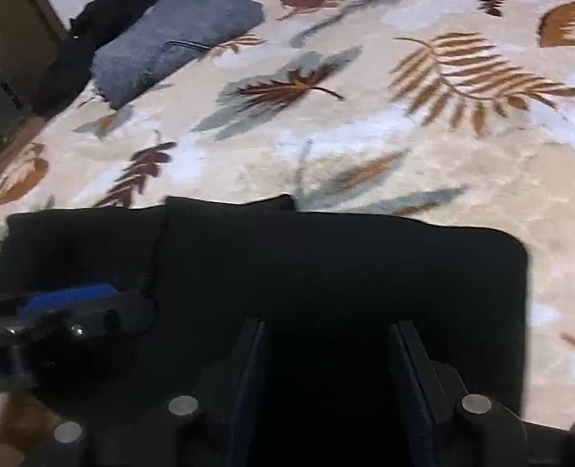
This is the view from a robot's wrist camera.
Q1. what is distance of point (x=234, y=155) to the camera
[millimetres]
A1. 304 millimetres

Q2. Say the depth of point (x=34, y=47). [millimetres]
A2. 966 millimetres

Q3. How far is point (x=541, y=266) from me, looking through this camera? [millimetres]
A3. 155 millimetres

